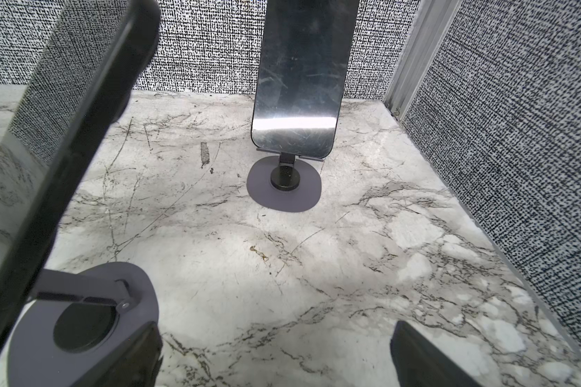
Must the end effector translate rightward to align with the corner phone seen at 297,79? Yes
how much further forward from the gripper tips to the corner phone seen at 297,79 15.3 centimeters
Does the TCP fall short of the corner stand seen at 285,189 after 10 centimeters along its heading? Yes
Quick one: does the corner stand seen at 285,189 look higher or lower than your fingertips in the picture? Higher
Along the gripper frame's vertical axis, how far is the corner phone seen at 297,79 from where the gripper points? Up 8.7 centimeters
